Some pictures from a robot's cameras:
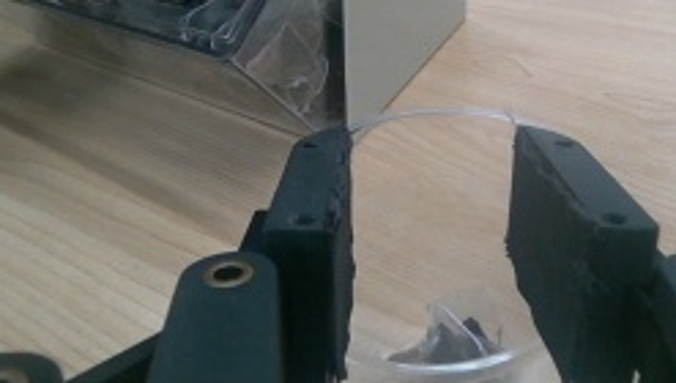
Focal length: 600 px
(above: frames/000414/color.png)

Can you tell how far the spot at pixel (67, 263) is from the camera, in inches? 10.2 inches.
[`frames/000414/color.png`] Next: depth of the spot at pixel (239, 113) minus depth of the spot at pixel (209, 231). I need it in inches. 2.1 inches.
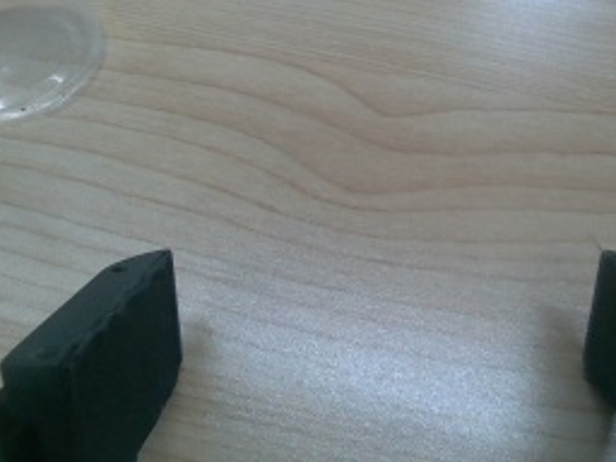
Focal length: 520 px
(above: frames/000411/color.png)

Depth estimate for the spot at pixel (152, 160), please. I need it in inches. 5.2 inches.
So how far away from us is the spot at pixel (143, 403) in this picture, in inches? 3.1 inches.
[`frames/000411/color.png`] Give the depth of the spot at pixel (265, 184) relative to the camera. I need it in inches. 5.0 inches.
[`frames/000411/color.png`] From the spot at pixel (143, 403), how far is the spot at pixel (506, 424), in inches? 2.6 inches.
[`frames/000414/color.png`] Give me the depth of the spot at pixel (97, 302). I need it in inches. 9.6 inches.
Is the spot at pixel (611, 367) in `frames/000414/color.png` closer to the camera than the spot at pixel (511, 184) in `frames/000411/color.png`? Yep.
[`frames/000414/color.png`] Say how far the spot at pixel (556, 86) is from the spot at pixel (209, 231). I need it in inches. 7.0 inches.
